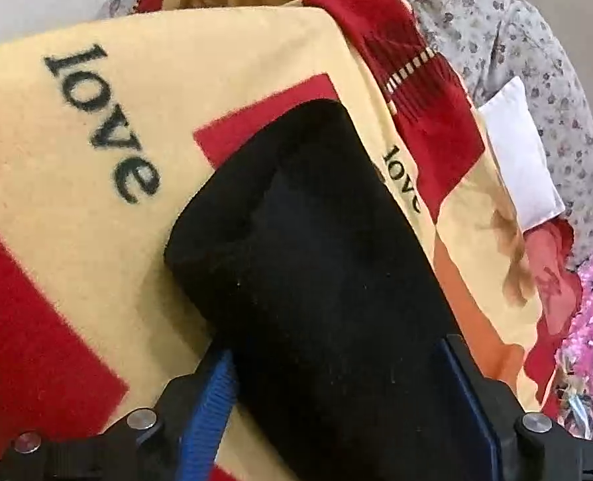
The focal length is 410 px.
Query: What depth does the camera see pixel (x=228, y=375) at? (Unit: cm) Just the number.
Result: 10.5
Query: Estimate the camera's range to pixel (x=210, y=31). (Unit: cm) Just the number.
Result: 16.6
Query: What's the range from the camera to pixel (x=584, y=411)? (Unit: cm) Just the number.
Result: 90.3
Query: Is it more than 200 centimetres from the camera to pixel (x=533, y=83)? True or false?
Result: False.
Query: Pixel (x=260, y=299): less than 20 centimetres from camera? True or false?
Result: True.
